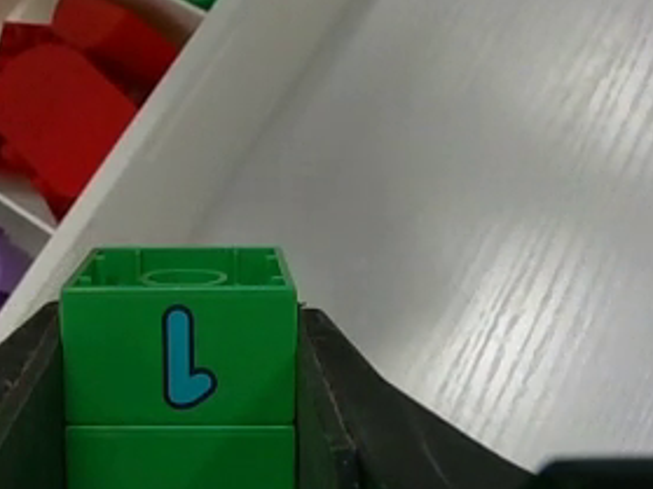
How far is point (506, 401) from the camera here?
31.6cm

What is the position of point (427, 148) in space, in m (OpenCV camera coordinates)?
(0.036, -0.035, 0.343)

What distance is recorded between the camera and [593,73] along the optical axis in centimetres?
34.3

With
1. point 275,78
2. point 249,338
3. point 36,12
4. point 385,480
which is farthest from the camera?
point 36,12

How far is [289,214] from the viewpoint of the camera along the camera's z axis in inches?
13.49

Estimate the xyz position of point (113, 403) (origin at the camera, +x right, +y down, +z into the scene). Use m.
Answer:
(-0.028, 0.021, 0.121)

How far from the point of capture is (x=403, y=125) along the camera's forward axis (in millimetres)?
347

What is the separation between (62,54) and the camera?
0.305 m

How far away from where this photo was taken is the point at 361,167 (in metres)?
0.344

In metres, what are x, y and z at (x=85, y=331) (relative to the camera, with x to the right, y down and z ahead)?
(-0.032, 0.012, 0.120)

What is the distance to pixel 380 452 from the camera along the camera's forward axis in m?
0.088

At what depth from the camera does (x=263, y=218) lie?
13.52 inches

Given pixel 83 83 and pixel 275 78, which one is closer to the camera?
pixel 83 83

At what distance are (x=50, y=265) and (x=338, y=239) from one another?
0.392 feet

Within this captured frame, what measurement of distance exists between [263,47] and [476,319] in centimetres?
11.8

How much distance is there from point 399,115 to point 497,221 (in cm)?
5.4

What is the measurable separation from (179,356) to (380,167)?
0.230 metres

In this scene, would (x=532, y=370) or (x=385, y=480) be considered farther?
(x=532, y=370)

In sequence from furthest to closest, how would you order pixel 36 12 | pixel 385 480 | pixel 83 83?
1. pixel 36 12
2. pixel 83 83
3. pixel 385 480

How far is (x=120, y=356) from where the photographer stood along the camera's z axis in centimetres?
12.0

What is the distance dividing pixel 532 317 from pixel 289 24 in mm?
130

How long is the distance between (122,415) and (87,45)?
0.212 m
